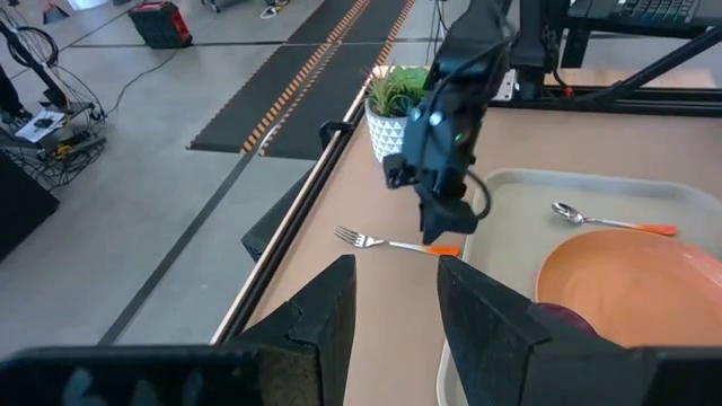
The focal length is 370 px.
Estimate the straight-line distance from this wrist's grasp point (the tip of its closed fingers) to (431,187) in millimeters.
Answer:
331

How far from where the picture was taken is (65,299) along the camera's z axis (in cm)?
190.1

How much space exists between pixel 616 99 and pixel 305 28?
3.54m

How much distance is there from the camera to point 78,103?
3.10 metres

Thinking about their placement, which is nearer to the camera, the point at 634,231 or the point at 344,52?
the point at 634,231

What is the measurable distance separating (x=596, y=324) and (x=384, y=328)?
0.27 meters

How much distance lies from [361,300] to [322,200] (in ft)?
0.85

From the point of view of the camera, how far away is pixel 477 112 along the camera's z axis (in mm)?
400

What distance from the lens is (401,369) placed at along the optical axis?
47.4 cm

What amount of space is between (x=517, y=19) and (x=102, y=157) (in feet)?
10.55

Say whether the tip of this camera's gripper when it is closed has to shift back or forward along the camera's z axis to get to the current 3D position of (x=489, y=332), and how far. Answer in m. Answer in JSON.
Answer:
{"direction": "back", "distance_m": 0.038}

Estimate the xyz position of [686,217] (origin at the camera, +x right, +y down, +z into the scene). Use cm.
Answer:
(53.1, 1.7, 59.5)

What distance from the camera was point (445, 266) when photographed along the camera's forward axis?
100 mm

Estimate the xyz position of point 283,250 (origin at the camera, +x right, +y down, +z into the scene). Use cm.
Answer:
(-14.1, 7.7, 64.1)

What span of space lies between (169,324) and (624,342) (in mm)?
1780

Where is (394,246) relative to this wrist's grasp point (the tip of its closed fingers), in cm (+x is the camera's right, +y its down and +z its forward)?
(4.0, 4.7, 50.0)

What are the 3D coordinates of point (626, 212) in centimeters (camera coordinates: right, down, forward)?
(44.0, 1.0, 60.6)

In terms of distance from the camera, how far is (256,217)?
2.05m

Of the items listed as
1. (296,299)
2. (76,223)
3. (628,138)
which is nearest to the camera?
(296,299)

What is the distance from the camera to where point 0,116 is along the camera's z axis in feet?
9.60

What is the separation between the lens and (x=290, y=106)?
9.137 ft

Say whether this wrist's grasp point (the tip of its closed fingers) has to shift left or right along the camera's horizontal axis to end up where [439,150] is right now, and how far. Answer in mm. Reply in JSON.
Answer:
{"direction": "right", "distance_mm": 71}

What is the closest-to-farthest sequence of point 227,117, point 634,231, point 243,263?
point 634,231
point 243,263
point 227,117

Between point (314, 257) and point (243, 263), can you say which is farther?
point (243, 263)

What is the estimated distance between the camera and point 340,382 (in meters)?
0.08

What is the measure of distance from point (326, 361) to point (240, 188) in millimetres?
2304

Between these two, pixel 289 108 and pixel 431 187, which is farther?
pixel 289 108
